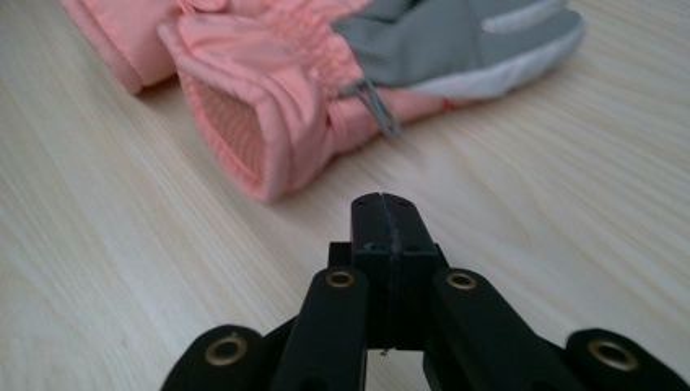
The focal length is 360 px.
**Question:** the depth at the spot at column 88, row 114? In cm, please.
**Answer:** About 19.3 centimeters

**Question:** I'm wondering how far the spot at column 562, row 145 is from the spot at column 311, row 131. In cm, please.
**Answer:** About 12.4 centimeters

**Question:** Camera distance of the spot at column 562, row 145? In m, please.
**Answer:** About 0.171 meters

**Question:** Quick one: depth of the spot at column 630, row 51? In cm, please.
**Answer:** About 19.8 centimeters

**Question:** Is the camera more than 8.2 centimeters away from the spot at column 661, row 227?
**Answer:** Yes

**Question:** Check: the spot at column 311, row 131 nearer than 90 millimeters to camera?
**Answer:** No

